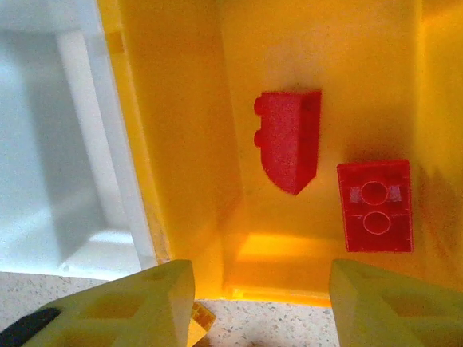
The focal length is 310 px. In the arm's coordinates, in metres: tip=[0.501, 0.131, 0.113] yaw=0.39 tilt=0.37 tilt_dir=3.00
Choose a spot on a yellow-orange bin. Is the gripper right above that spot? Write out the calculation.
Yellow-orange bin: at (403, 47)
Spot straight below the gripper: (303, 192)
Gap right in the image ≈ 0.041 m
Gap up in the image ≈ 0.069 m
Image right, in the arm's axes = (cos(yaw), sin(yaw)) = (cos(0.39), sin(0.39)) = (0.925, 0.380)
Image up, in the arm's axes = (-sin(yaw), cos(yaw)) = (-0.380, 0.925)
Move = gap right × image right + gap up × image up = 0.041 × (0.925, 0.380) + 0.069 × (-0.380, 0.925) = (0.012, 0.079) m
New position = tip + move = (0.501, 0.131) + (0.012, 0.079) = (0.513, 0.210) m
Length of the move = √(0.012² + 0.079²) = 0.080 m
Lined up (within 0.02 m)? 0.080 ≥ 0.02, so no
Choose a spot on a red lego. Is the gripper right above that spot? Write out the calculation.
Red lego: at (375, 189)
Spot straight below the gripper: (303, 192)
Gap right in the image ≈ 0.034 m
Gap up in the image ≈ 0.003 m
Image right, in the arm's axes = (cos(yaw), sin(yaw)) = (cos(0.39), sin(0.39)) = (0.925, 0.380)
Image up, in the arm's axes = (-sin(yaw), cos(yaw)) = (-0.380, 0.925)
Move = gap right × image right + gap up × image up = 0.034 × (0.925, 0.380) + 0.003 × (-0.380, 0.925) = (0.030, 0.016) m
New position = tip + move = (0.501, 0.131) + (0.030, 0.016) = (0.531, 0.147) m
Length of the move = √(0.030² + 0.016²) = 0.034 m
Lined up (within 0.02 m)? 0.034 ≥ 0.02, so no
